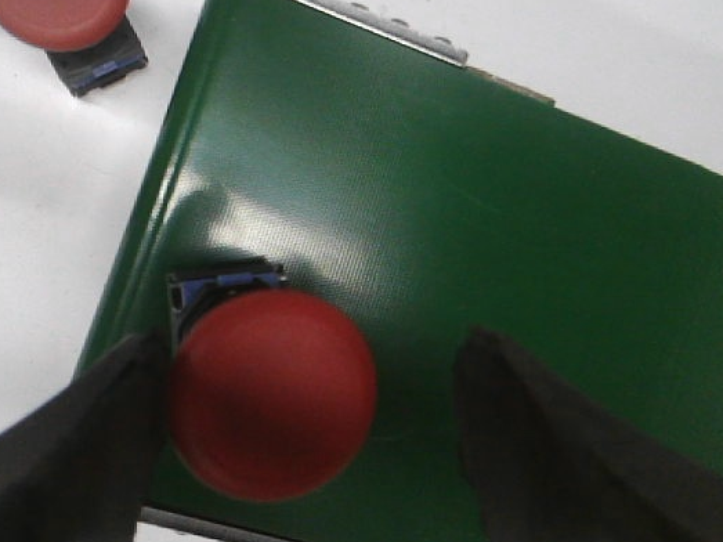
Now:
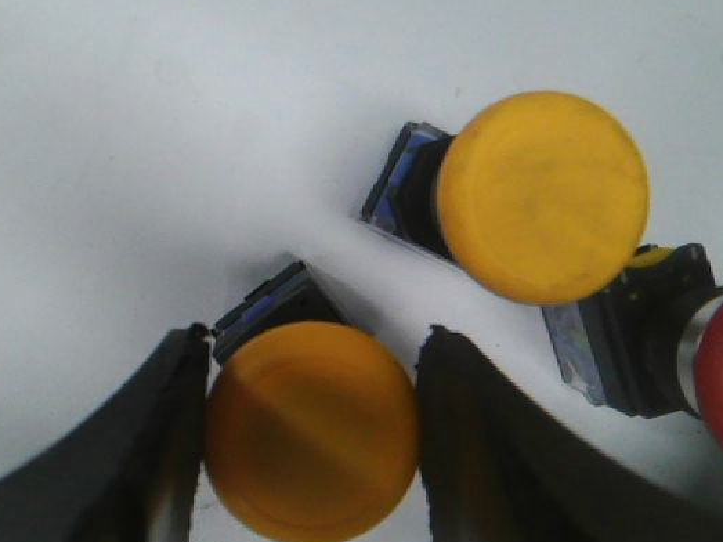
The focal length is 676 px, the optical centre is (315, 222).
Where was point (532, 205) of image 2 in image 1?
out of view
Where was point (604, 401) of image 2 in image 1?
[68, 85]
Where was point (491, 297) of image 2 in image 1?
[3, 37]
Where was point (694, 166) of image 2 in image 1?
out of view
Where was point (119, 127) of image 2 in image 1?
out of view
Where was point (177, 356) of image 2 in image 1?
on the gripper
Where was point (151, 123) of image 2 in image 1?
out of view
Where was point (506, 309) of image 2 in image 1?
[18, 45]
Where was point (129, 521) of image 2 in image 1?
on the gripper
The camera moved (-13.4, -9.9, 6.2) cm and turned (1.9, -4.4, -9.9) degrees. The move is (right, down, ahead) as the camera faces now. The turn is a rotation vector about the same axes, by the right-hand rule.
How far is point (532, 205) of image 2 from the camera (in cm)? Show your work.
Same point in image 1: out of view, so can't triangulate
Estimated depth ≈ 12.0 cm
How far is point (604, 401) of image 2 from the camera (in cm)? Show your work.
Same point in image 1: (68, 85)
Lens distortion: small
Without the rotation = (68, 85) rotated by (-1.9, 4.4, 9.9) degrees = (151, 76)
Shift in x = 151 - 604 = -453 px
Pixels from centre = 151 - 315 = -164 px
Depth = (focal length × move right - pixels from centre × move ahead) / shift = (676 × (-13.4) - (-164) × 6.2) / (-453) = (-9058.4 - (-1016.8)) / (-453) = -8041.6 / (-453) = 17.8 cm
